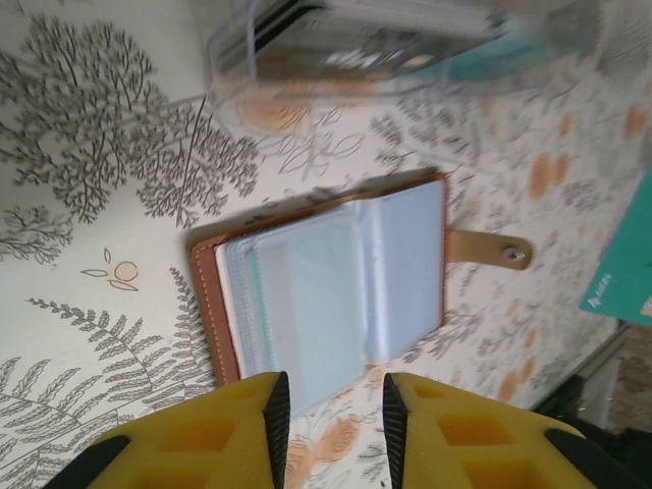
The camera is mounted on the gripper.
The range from the camera to the spot at column 286, row 28 is 0.11 metres.
From where the picture was taken, the snap at column 514, row 255 is about 0.24 metres away.
The spot at column 408, row 193 has a depth from the camera of 0.21 metres.
Of the spot at column 436, row 311 and the spot at column 565, row 310, the one nearer the lens is the spot at column 436, row 311.
The nearer to the camera, of the spot at column 611, row 196 and the spot at column 523, row 52, is the spot at column 523, row 52.
The spot at column 470, row 257 lies at roughly 0.26 metres from the camera.
